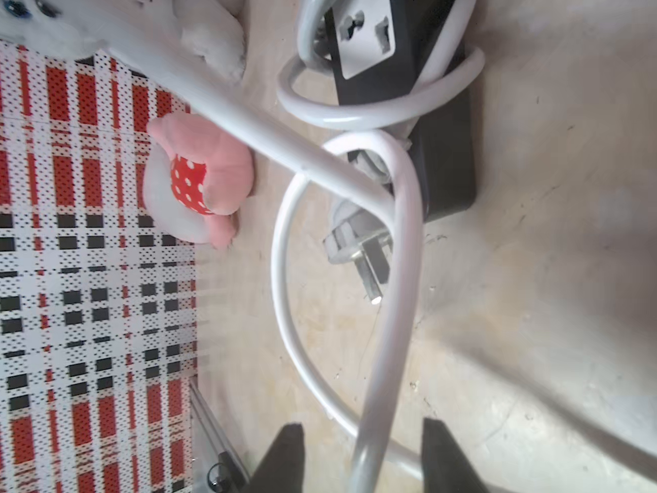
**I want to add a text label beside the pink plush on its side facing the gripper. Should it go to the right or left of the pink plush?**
Right.

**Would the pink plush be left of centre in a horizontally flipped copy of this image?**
No.

